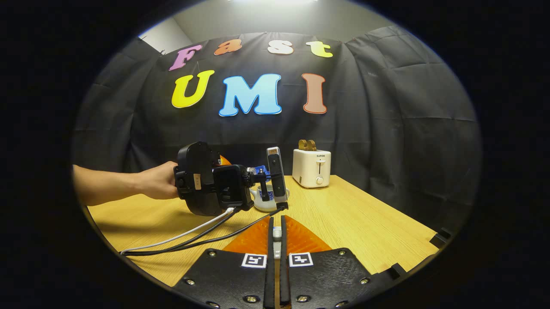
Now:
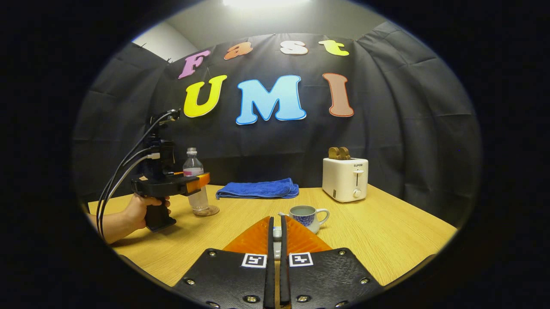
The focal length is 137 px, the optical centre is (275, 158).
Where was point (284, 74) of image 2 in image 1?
[267, 72]
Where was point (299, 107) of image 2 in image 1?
[276, 103]
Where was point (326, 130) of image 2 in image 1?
[299, 124]
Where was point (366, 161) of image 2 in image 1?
[329, 153]
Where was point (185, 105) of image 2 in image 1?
[173, 96]
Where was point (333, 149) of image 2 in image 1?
[302, 141]
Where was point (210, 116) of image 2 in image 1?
[196, 108]
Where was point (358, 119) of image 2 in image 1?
[330, 116]
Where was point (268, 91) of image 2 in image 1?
[250, 87]
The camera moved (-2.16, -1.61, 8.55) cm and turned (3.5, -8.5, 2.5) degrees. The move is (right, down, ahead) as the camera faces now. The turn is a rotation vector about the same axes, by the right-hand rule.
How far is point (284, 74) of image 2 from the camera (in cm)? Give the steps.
Match in image 1: (267, 72)
Lens distortion: too large to triangulate
Estimated depth ~ 64.8 cm
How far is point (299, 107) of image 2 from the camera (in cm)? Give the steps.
Match in image 1: (276, 103)
Lens distortion: too large to triangulate
Estimated depth ~ 64.1 cm
